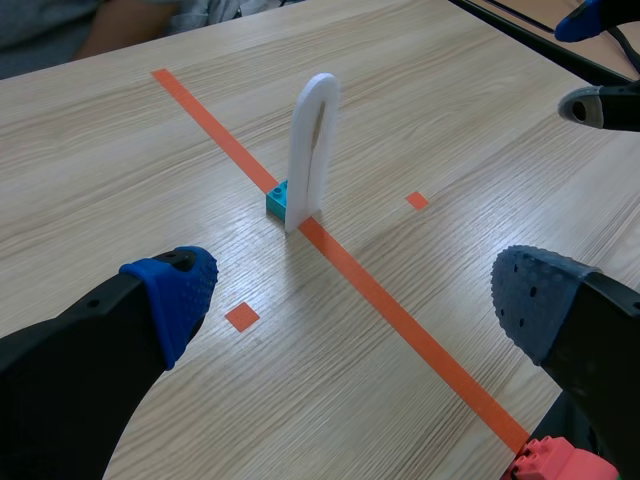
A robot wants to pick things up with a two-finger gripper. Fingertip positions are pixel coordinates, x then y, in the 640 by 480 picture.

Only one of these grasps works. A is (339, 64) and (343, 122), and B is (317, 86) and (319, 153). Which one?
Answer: B

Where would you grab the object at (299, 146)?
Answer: [[287, 136], [339, 101]]

